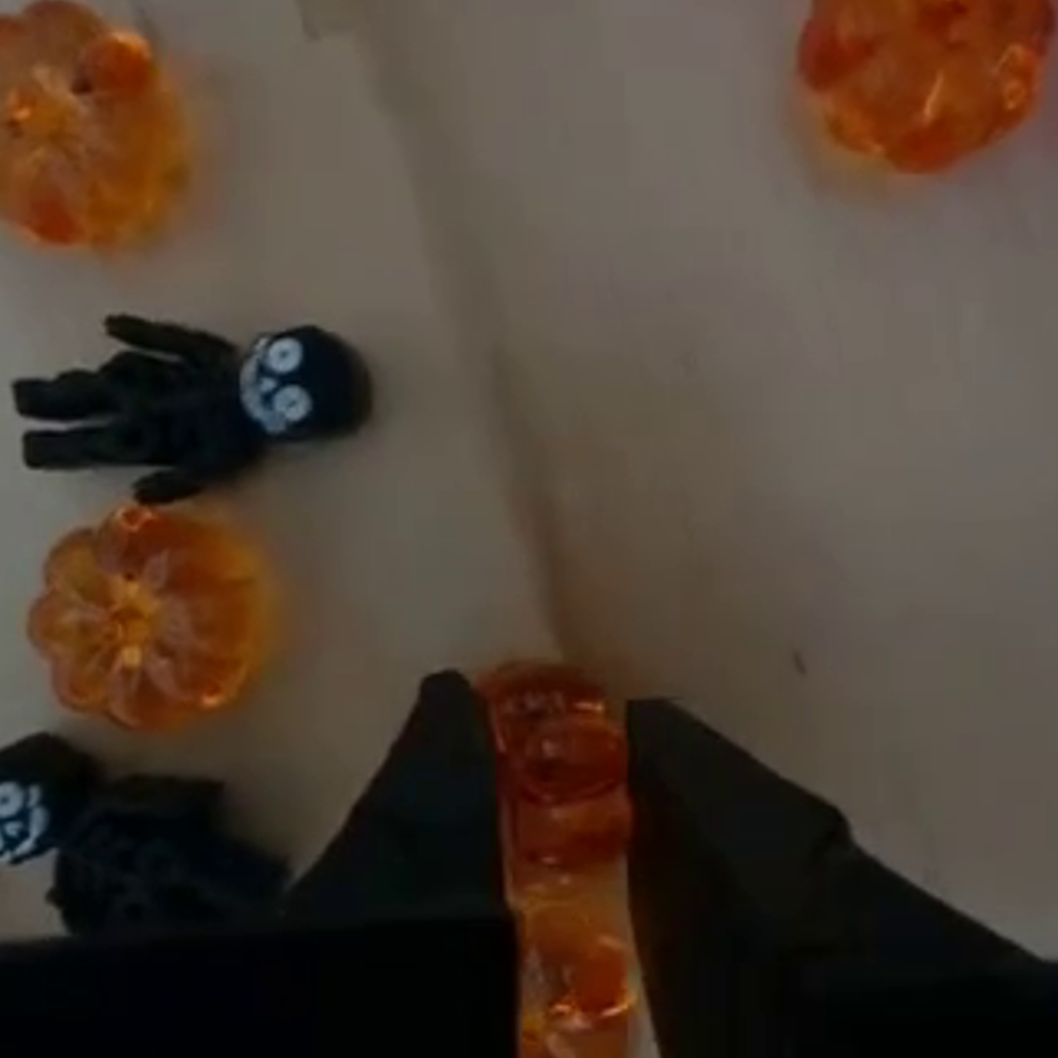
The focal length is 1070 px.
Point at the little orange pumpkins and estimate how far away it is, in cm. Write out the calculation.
Location: (149, 616)
Opposite edges: (27, 619), (274, 619)
Apparent size = 274 - 27 = 247 px
Real size ≈ 2.6 cm
Depth = focal length · real size / apparent size = 1070 · 2.6 / 247 = 11.3 cm
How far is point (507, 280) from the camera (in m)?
0.11
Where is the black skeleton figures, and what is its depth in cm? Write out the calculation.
Location: (192, 405)
Opposite edges: (17, 402), (364, 421)
Apparent size = √((364 - 17)² + (421 - 402)²) = 348 px
Real size ≈ 3.5 cm
Depth = focal length · real size / apparent size = 1070 · 3.5 / 348 = 10.8 cm
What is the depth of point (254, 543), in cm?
11.5
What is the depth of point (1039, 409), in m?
0.11
